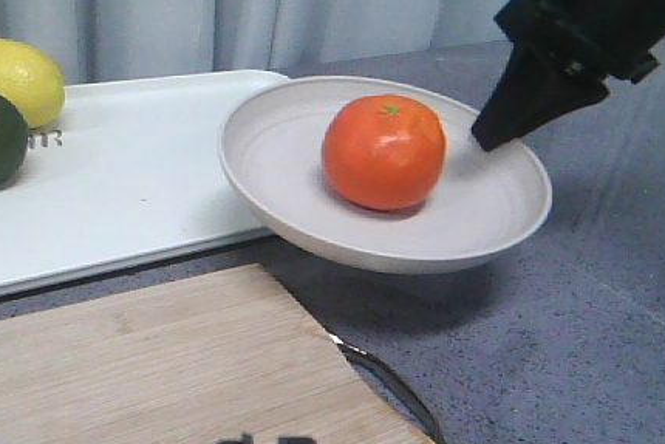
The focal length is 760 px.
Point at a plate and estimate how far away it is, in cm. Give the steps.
Position in the image: (487, 203)
Opposite edges: (220, 145), (549, 207)
Span in pixels = √((549 − 220)² + (207 − 145)²) = 335 px
Real span ≈ 19.1 cm
Distance = focal length × real span / span in pixels = 760 × 19.1 / 335 = 43.3 cm
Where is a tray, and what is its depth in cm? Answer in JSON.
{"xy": [119, 187], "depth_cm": 53.9}
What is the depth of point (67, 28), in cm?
66.5
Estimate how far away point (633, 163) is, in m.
0.67
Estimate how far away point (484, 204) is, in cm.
47.1
